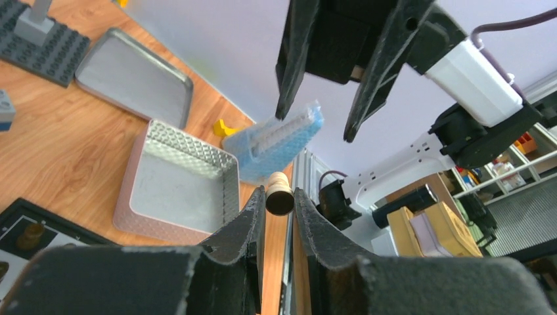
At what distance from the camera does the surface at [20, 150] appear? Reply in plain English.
The surface at [20, 150] is at a depth of 33.2 cm.
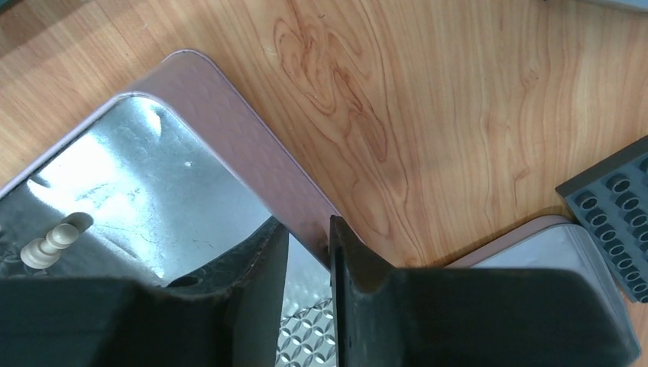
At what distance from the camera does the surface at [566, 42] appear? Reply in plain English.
The surface at [566, 42] is at a depth of 13.9 cm.
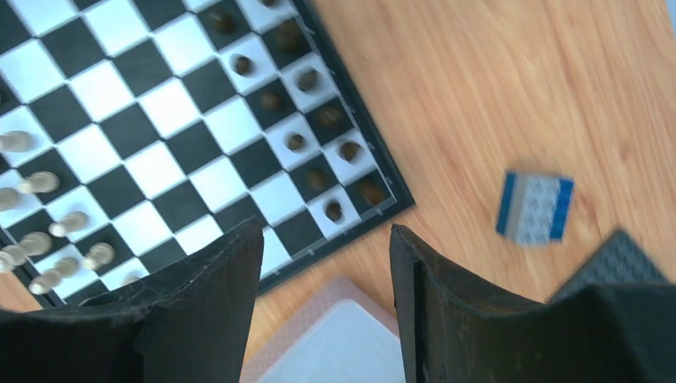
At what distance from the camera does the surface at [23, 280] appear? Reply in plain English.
The surface at [23, 280] is at a depth of 31.4 cm.
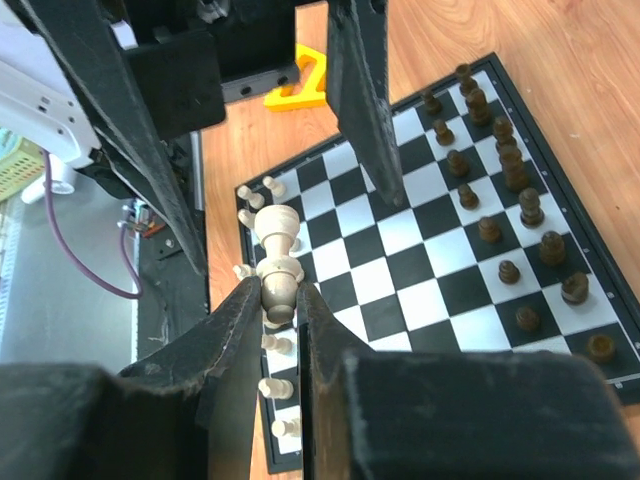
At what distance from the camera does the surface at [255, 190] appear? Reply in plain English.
The surface at [255, 190] is at a depth of 50.9 cm.
